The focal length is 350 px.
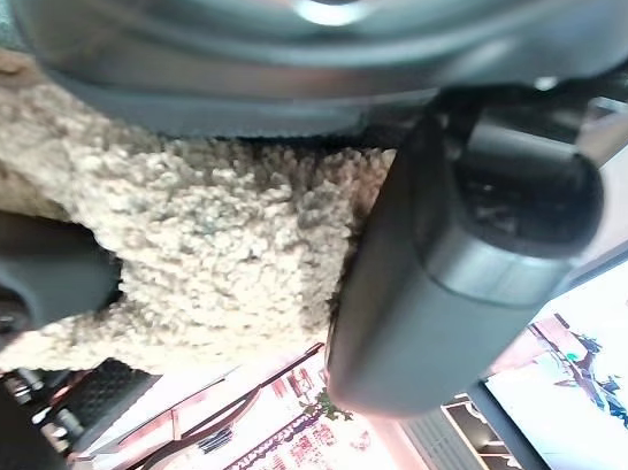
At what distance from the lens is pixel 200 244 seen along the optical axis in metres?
0.084

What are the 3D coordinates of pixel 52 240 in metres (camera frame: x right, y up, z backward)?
(-0.059, -0.001, -0.079)

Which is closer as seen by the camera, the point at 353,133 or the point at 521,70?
the point at 521,70

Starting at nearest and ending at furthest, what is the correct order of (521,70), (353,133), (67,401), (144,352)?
(521,70)
(353,133)
(144,352)
(67,401)

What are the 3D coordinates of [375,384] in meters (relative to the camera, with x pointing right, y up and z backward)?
(0.014, -0.035, -0.079)

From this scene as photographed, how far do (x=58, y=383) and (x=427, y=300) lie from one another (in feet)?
0.486

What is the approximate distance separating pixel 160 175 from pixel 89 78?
2.4cm

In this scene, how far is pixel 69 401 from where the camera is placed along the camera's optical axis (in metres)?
0.134

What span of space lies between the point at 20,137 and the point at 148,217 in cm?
3.1

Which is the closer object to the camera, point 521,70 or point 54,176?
point 521,70

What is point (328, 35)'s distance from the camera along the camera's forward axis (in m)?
0.050

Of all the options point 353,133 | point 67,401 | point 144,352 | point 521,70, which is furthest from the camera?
point 67,401

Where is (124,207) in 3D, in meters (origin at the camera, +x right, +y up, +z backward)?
(-0.044, 0.006, -0.081)

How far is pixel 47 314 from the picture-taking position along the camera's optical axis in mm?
78

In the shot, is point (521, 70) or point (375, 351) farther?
point (375, 351)

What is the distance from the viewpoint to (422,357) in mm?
69

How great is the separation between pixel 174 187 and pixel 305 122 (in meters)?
0.035

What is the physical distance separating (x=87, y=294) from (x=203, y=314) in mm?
28

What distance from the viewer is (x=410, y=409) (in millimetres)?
85

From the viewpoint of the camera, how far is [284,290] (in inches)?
3.52

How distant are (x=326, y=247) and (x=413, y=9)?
1.98 inches

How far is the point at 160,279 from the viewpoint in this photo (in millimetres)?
87

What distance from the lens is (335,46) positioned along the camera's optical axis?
2.00 inches
